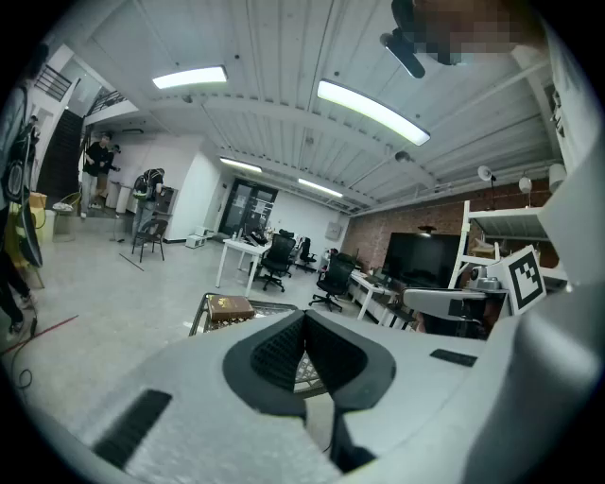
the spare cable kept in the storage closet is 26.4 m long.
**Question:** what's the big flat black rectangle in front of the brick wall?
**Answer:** it looks like a large tv or monitor screen.

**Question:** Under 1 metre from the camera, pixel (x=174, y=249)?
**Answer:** no

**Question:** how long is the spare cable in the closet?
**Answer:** the spare cable is 26.4 m long.

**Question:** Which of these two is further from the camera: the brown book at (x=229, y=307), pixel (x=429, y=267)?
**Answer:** pixel (x=429, y=267)

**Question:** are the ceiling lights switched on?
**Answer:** yes, they're on

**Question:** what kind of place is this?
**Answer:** an open office or workshop space

